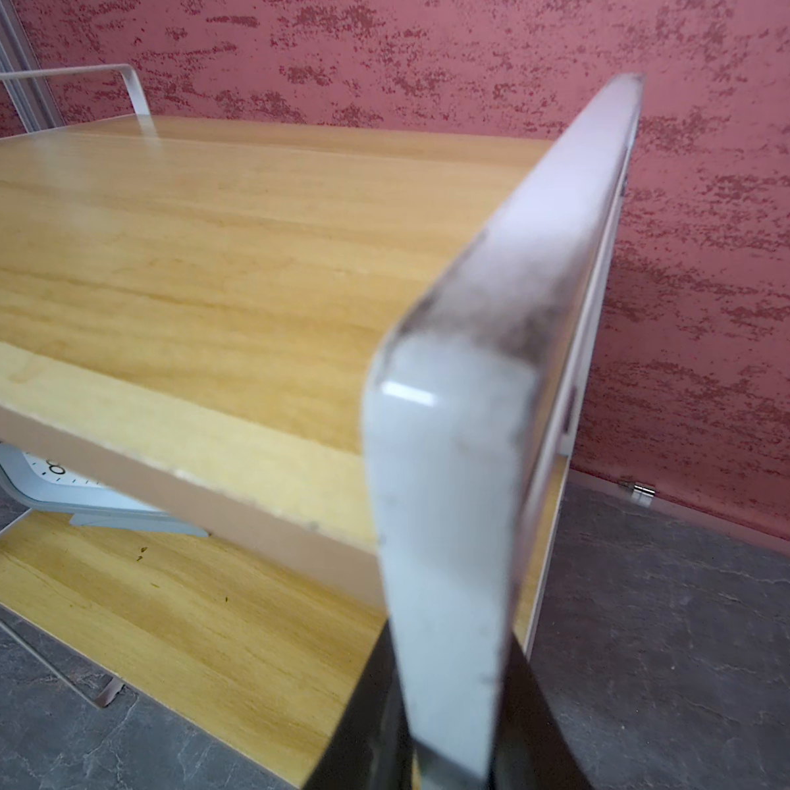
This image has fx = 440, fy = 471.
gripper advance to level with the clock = 13.5 cm
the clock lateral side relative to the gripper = left
